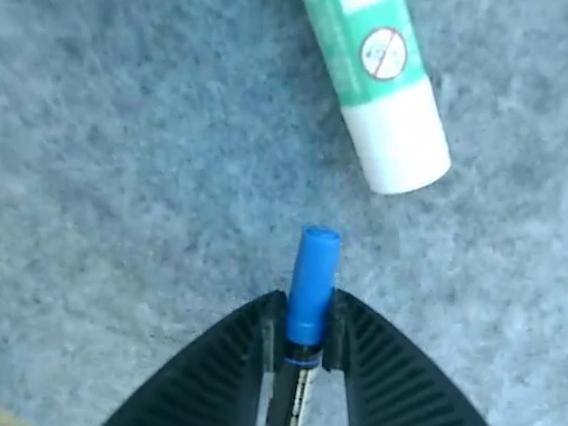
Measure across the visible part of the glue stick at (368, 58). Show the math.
Physical span ≈ 1.9 cm
Edge pixels: (329, 72), (416, 43)
Span in the image = √((416 - 329)² + (72 - 43)²) = 92 px
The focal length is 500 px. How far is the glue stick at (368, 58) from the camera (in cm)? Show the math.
Depth = focal length · physical span / span in the image = 500 · 1.9 / 92 = 10.3 cm
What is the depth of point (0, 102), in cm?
12.3
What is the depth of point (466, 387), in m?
0.154
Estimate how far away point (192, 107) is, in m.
0.122
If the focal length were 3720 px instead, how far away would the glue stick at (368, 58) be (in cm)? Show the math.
Depth = focal length · physical span / span in the image = 3720 · 1.9 / 92 = 76.8 cm
